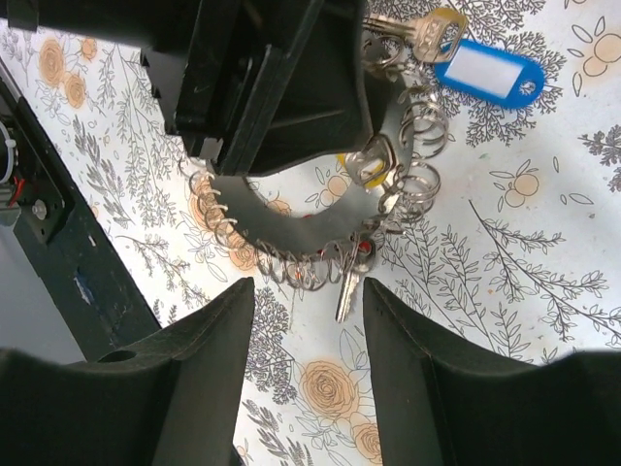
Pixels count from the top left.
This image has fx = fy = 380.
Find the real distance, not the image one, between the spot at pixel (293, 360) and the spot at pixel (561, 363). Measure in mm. 229 millimeters
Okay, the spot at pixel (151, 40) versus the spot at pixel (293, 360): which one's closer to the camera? the spot at pixel (151, 40)
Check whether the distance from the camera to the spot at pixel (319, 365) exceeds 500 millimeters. no
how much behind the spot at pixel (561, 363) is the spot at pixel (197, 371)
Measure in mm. 40 millimeters
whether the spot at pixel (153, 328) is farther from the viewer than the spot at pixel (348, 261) yes
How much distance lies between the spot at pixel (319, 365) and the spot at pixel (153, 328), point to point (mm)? 157 millimeters
